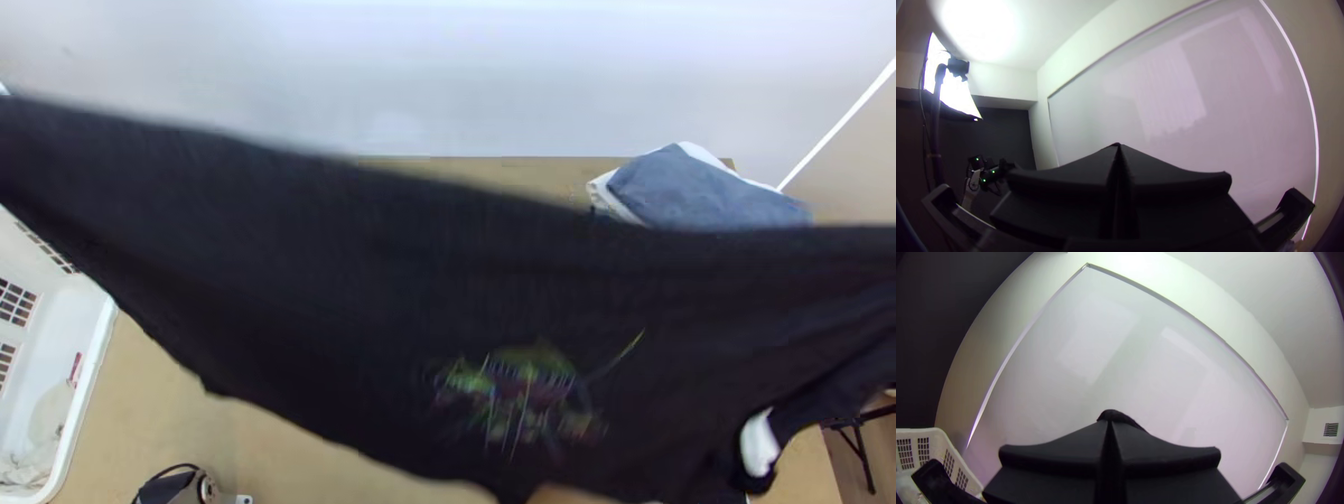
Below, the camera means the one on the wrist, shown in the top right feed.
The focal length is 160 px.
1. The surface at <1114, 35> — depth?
Its depth is about 101.7 cm.
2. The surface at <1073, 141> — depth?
Its depth is about 122.1 cm.
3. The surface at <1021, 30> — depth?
Its depth is about 102.3 cm.
